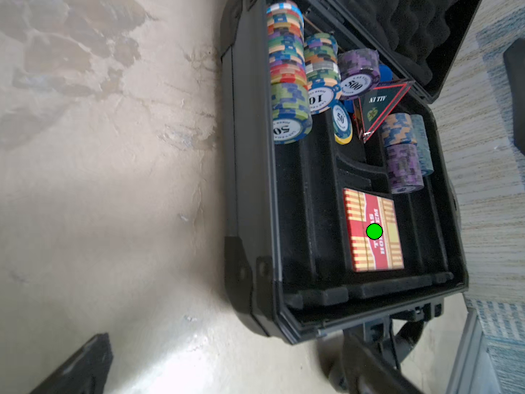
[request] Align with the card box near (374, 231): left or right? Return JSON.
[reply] {"value": "right"}
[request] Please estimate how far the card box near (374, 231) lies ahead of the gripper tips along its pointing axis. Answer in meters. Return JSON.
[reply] {"value_m": 0.127}
